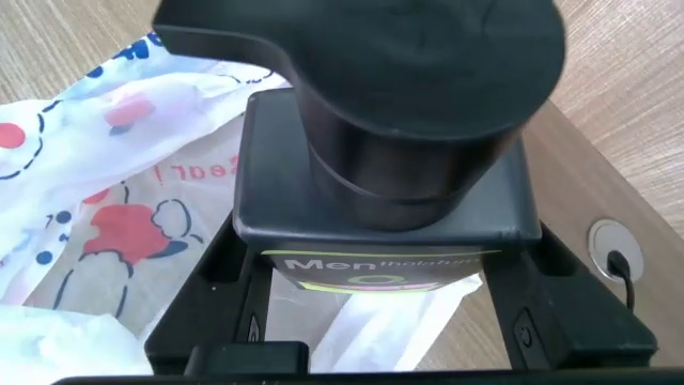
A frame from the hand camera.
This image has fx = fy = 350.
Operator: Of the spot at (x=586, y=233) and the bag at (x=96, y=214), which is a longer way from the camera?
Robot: the spot at (x=586, y=233)
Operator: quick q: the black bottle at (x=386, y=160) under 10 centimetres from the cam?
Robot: yes
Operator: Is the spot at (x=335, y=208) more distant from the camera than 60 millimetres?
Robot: yes
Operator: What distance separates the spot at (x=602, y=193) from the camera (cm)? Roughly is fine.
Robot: 31 centimetres from the camera.
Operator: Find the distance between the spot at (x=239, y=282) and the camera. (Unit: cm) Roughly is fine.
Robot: The camera is 8 centimetres from the spot at (x=239, y=282).
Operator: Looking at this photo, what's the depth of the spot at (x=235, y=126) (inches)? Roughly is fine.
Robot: Depth: 10 inches.
